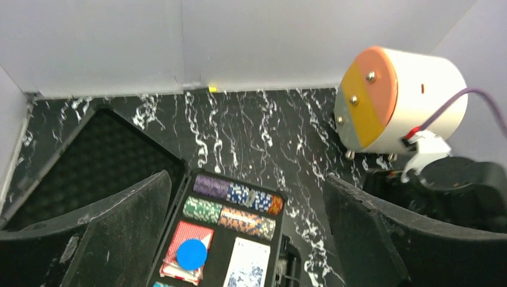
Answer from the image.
**Question:** L/R offset to the red card deck from the tips in cm? Reply in plain English.
**Answer:** From here, 10.4 cm left.

**Question:** What's the remaining forward stroke to the red card deck in cm? Reply in plain English.
**Answer:** Approx. 9.5 cm.

